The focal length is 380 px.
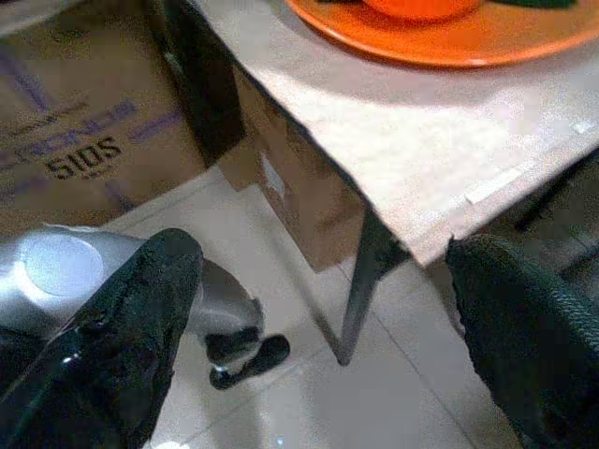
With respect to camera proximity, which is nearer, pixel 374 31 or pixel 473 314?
pixel 473 314

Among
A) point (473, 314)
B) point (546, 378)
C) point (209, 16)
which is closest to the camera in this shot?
point (546, 378)

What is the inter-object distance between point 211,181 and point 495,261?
3.332ft

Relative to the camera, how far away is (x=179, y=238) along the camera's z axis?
0.093m

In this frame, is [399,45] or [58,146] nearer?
[399,45]

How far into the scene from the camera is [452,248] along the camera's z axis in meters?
0.097

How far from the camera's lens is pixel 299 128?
0.228m

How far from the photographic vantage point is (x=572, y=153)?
199 millimetres

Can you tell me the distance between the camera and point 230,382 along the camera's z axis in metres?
0.731

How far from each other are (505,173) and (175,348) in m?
0.183

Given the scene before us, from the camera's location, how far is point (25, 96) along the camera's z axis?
63.5cm

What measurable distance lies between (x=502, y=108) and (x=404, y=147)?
0.065 meters

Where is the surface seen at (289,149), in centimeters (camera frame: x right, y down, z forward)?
(-1.5, -11.4, 60.0)

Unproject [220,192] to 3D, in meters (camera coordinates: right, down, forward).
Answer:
(-0.213, -0.078, 1.024)

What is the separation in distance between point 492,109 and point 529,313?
18.5 centimetres

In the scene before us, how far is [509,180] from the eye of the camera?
0.634 feet

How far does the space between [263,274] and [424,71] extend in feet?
2.288

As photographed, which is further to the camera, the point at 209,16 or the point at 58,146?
the point at 58,146

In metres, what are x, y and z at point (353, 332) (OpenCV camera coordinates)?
(0.083, 0.170, 0.578)

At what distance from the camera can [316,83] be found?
23.9 cm

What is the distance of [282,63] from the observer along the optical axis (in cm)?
25.2

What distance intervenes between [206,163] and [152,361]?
3.326 ft

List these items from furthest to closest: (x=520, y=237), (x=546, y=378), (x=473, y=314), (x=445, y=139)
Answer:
(x=520, y=237), (x=445, y=139), (x=473, y=314), (x=546, y=378)
